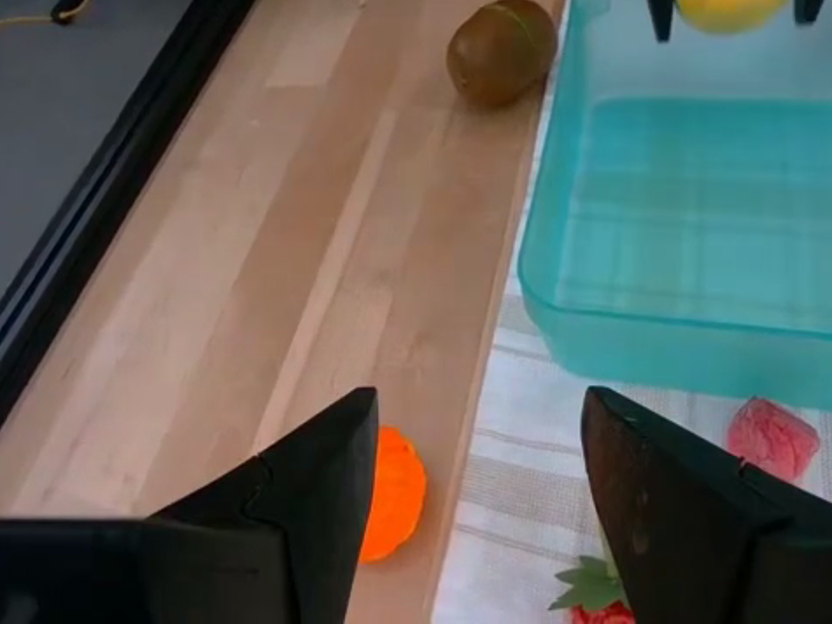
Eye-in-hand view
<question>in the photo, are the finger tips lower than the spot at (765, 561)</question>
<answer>No</answer>
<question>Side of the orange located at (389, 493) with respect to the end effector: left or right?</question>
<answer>Left</answer>
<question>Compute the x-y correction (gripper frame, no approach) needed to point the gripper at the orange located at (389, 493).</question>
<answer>Left: 0.026 meters / down: 0.074 meters</answer>
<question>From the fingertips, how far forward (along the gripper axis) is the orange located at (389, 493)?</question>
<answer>0.072 meters</answer>
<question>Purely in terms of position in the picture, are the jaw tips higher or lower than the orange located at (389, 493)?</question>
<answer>Higher</answer>
